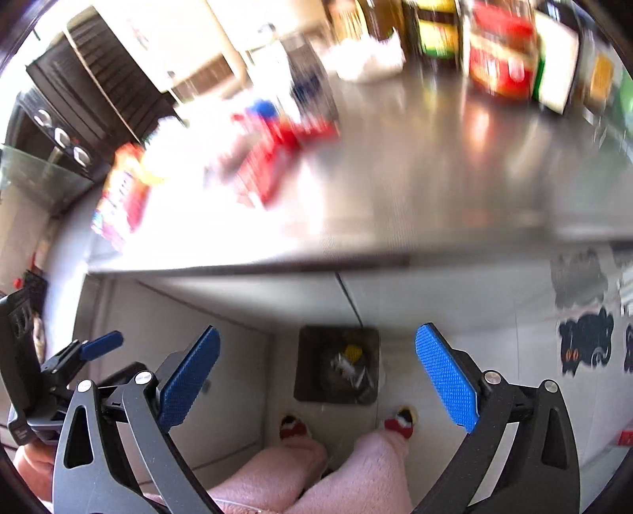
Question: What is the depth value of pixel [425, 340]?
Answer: 99mm

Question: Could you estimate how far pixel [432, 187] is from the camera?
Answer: 152mm

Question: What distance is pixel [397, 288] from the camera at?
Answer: 304mm

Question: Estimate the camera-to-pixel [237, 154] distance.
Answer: 204mm

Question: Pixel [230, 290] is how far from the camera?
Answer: 362mm

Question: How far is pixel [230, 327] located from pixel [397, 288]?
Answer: 528mm

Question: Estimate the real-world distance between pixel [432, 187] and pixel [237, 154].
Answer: 169mm

